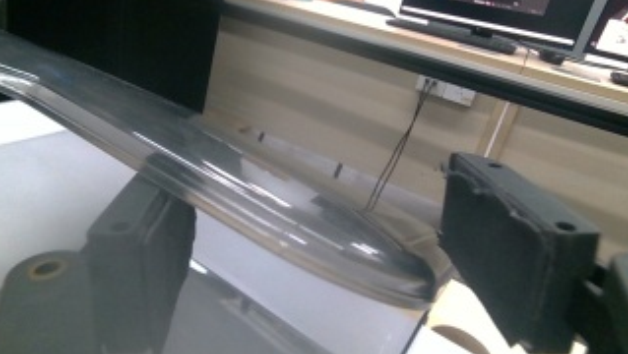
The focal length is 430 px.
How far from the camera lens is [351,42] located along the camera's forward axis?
3.363ft

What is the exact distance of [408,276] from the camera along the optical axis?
0.298 ft

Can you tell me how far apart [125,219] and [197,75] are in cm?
132.7

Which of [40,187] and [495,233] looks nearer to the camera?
[495,233]

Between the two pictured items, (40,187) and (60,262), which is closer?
(60,262)

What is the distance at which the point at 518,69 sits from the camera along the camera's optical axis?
1213mm

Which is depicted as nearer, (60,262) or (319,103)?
(60,262)

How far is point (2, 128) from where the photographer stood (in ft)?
1.418

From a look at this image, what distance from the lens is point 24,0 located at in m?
1.123

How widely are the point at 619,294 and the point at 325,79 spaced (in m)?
1.466

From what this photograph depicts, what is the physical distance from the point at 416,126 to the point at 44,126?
1138mm

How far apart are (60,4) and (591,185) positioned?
64.42 inches

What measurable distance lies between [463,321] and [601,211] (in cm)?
112.9

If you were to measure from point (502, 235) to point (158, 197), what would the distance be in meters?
0.066

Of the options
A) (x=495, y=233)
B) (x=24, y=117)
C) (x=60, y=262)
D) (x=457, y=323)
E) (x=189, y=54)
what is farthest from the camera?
(x=189, y=54)

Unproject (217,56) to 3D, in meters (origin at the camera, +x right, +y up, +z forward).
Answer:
(-0.389, 0.487, 1.672)

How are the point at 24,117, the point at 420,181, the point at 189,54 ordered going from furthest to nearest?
1. the point at 420,181
2. the point at 189,54
3. the point at 24,117

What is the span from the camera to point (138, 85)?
57.30 inches

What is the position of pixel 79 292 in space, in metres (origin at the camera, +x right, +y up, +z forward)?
(-0.034, -0.017, 0.059)

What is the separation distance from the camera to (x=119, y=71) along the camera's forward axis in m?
1.404

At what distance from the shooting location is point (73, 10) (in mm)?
1252

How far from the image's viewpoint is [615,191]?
1.231m

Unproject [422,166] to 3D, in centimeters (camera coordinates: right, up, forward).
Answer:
(35.3, 3.7, 144.0)
